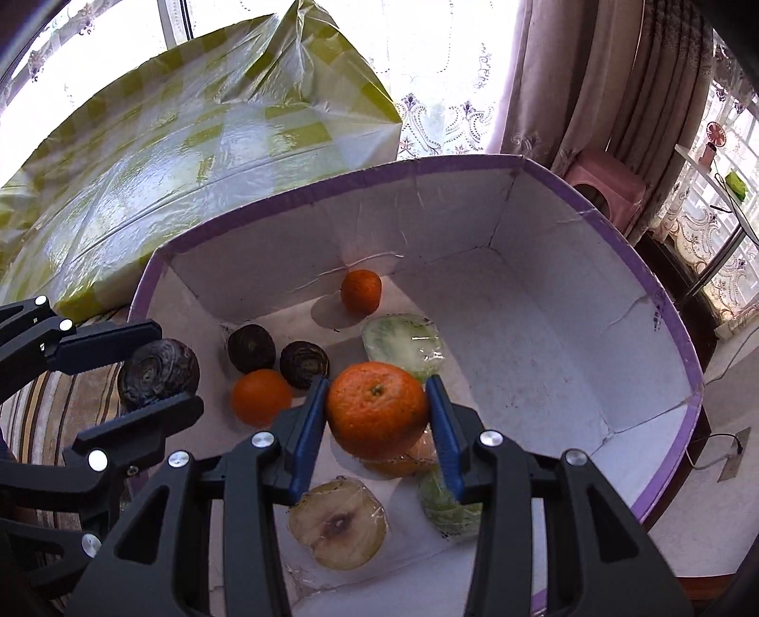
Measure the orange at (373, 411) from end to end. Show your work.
True size ≈ 3.8 cm
Endpoints: (329, 425), (425, 395)
Size in the image = √((425 - 329)² + (425 - 395)²) = 101 px
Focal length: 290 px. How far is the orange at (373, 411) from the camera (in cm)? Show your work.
Distance = focal length · true size / size in the image = 290 · 3.8 / 101 = 10.9 cm
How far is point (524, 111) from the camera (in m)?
0.684
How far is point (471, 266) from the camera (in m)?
0.282
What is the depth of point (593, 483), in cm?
5.0
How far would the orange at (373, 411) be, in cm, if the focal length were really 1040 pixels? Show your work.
Distance = focal length · true size / size in the image = 1040 · 3.8 / 101 = 39.1 cm
